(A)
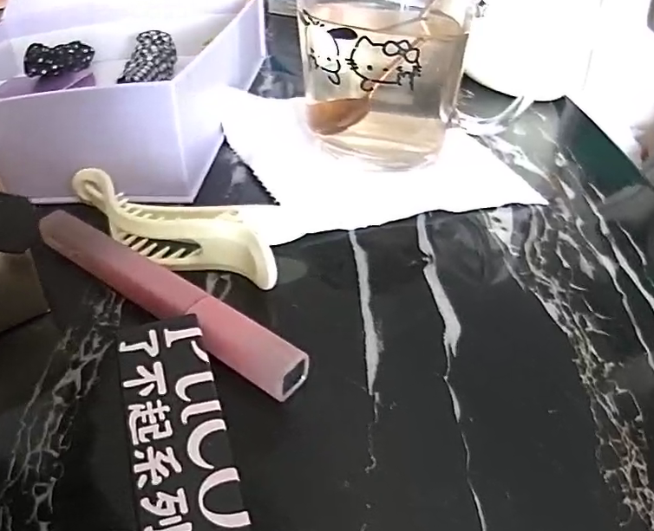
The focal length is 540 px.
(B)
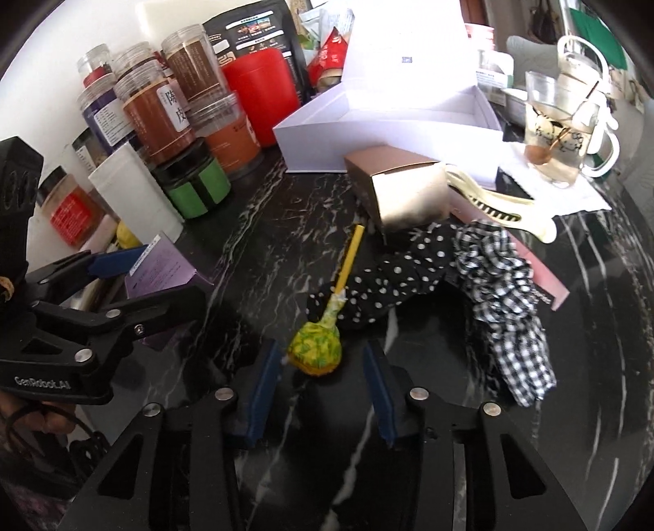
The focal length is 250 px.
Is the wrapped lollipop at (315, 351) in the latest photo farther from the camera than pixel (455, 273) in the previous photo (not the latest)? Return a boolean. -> false
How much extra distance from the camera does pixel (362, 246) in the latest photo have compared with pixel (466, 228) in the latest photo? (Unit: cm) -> 7.0
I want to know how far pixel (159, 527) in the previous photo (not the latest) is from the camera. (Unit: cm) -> 10.1
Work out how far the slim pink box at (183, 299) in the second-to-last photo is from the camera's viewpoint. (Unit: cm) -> 16.7
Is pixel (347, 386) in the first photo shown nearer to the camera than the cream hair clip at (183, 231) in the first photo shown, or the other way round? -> pixel (347, 386) in the first photo shown
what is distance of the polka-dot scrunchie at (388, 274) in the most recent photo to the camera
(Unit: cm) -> 12.2
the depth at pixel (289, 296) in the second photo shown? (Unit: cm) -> 16.8
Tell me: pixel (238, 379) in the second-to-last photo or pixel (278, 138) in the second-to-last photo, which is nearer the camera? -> pixel (238, 379) in the second-to-last photo
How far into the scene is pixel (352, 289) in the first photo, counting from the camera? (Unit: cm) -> 19.6
